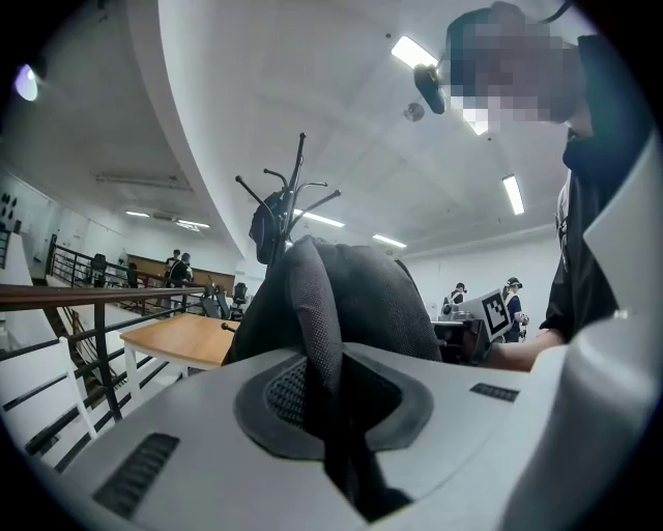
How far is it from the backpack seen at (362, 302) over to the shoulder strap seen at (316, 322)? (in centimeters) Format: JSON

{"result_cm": 4.1}

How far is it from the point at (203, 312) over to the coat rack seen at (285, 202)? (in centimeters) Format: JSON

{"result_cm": 174.3}

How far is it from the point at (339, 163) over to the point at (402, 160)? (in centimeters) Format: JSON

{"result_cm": 111.9}

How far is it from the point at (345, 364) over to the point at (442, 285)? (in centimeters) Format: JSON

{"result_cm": 547.2}

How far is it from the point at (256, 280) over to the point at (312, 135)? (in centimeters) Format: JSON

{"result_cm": 530.8}

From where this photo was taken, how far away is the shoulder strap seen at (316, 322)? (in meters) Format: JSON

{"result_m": 0.095}

